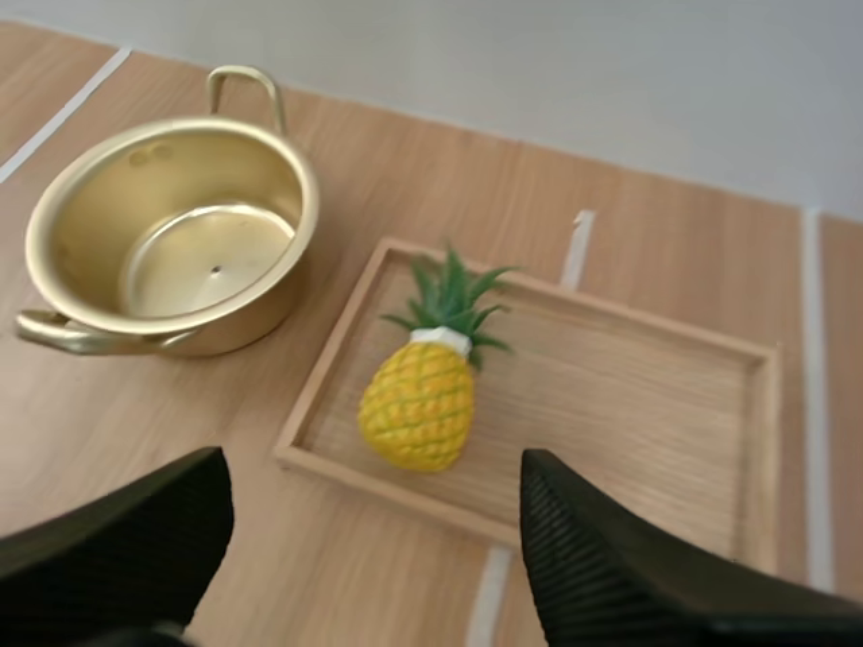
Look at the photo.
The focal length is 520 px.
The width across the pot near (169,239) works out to 16.7 cm.
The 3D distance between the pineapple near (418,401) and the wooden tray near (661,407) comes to 15.7 cm.
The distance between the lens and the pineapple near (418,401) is 25.3 cm.
